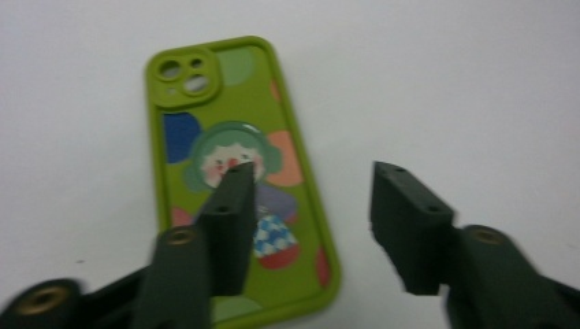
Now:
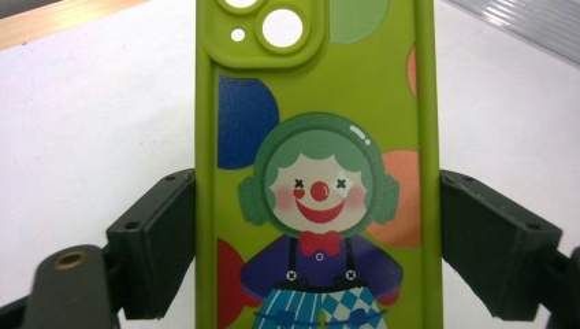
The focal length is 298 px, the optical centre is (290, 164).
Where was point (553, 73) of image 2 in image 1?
out of view
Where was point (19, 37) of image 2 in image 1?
out of view
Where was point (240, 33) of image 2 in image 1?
moved
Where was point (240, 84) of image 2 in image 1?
moved
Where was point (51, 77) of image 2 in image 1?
out of view
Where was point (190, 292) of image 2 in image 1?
hidden
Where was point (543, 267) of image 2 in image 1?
on the gripper
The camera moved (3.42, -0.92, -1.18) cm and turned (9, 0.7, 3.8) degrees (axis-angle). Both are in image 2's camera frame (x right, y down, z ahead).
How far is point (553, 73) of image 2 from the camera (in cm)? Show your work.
In image 1: out of view, so can't triangulate
Depth ≈ 24.8 cm
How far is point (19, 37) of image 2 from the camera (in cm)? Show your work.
In image 1: out of view, so can't triangulate
Depth ≈ 28.1 cm
